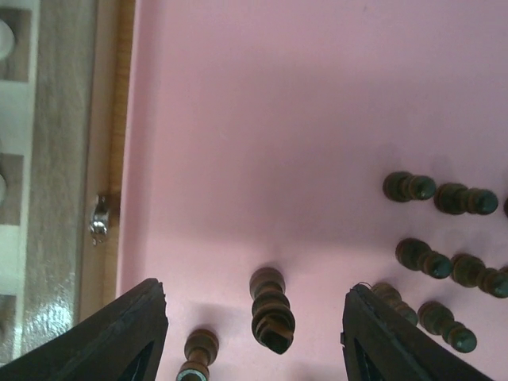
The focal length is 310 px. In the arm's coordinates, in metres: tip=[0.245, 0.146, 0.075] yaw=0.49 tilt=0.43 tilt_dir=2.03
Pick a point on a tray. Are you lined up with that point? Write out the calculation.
Tray: pixel (278, 119)
Going straight down, the gripper lands at: (257, 254)
Error right in the picture ≈ 0.010 m
Error up in the picture ≈ 0.067 m
Picture right, in the arm's axes = (cos(yaw), sin(yaw)) = (cos(0.49), sin(0.49)) = (0.882, 0.471)
Picture up, in the arm's axes = (-sin(yaw), cos(yaw)) = (-0.471, 0.882)
Move = error right × picture right + error up × picture up = 0.010 × (0.882, 0.471) + 0.067 × (-0.471, 0.882) = (-0.023, 0.064) m
Goal = tip + move = (0.245, 0.146) + (-0.023, 0.064) = (0.222, 0.210) m
Length of the move = √((-0.023)² + 0.064²) = 0.068 m
Lined up (within 0.02 m)? 0.068 ≥ 0.02, so no
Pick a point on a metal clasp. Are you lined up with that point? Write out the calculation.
Metal clasp: pixel (98, 222)
Going straight down, the gripper lands at: (257, 254)
Error right in the picture ≈ -0.074 m
Error up in the picture ≈ 0.017 m
Picture right, in the arm's axes = (cos(yaw), sin(yaw)) = (cos(0.49), sin(0.49)) = (0.882, 0.471)
Picture up, in the arm's axes = (-sin(yaw), cos(yaw)) = (-0.471, 0.882)
Move = error right × picture right + error up × picture up = -0.074 × (0.882, 0.471) + 0.017 × (-0.471, 0.882) = (-0.073, -0.020) m
Goal = tip + move = (0.245, 0.146) + (-0.073, -0.020) = (0.172, 0.126) m
Length of the move = √((-0.073)² + (-0.020)²) = 0.076 m
Lined up (within 0.02 m)? 0.076 ≥ 0.02, so no
